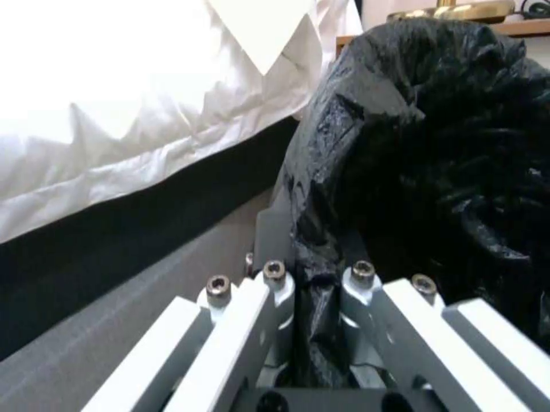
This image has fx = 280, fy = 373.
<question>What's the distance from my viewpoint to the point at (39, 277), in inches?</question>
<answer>14</answer>
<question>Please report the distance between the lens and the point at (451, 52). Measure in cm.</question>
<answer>14</answer>
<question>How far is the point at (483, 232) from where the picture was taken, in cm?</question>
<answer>17</answer>
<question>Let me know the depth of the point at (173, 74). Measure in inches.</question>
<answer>15</answer>
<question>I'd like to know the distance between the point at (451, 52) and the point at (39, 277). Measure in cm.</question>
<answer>46</answer>
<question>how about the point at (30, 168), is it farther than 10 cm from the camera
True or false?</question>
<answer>true</answer>
